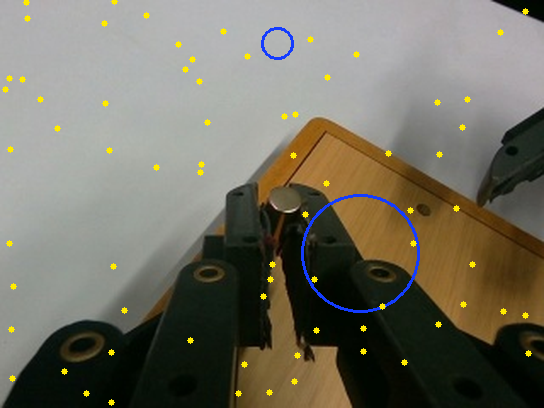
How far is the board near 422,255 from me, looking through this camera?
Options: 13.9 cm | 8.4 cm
13.9 cm
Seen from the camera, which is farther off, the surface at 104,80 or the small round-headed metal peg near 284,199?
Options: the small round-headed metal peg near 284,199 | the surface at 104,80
the surface at 104,80
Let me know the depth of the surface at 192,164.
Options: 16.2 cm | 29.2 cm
16.2 cm
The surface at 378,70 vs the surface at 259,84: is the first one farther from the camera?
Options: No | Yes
Yes
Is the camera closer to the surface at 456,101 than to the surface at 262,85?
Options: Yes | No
No
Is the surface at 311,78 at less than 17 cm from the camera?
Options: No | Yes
No
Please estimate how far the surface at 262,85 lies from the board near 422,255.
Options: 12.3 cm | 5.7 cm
12.3 cm
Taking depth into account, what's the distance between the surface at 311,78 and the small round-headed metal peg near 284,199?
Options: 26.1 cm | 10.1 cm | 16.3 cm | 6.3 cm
16.3 cm
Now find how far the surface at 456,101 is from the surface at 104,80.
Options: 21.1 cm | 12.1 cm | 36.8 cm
21.1 cm
